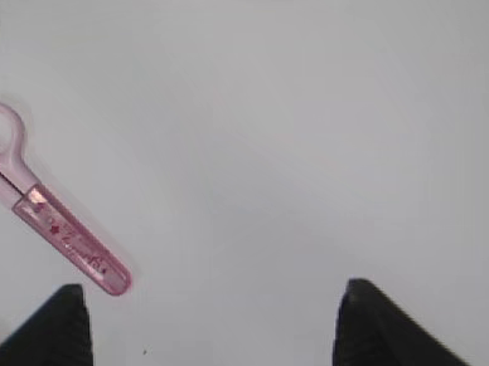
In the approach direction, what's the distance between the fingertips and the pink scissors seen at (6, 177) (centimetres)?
18.5 cm
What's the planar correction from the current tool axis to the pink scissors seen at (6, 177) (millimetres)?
left by 99 mm, then down by 60 mm
